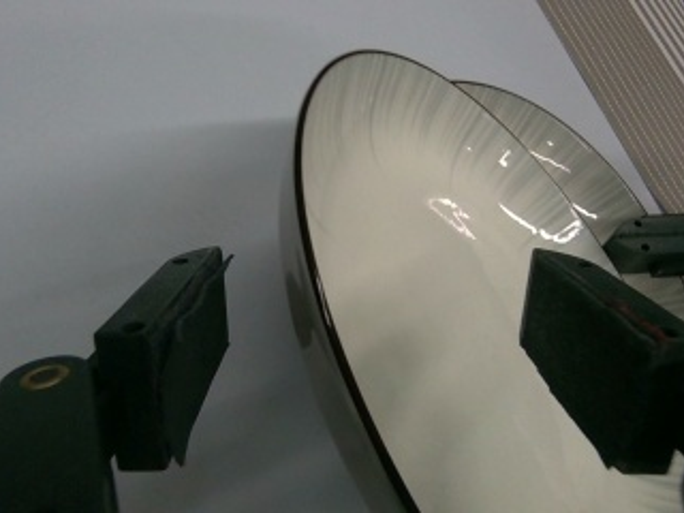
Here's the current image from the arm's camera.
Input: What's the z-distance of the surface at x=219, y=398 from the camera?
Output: 14.2 cm from the camera.
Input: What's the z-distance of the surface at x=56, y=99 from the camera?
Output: 15.4 cm from the camera.
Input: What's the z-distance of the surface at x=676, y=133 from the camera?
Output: 37.0 cm from the camera.
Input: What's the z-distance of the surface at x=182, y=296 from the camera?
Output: 8.0 cm from the camera.
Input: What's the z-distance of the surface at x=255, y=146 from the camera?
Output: 18.5 cm from the camera.
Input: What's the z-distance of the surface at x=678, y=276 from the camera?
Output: 21.6 cm from the camera.
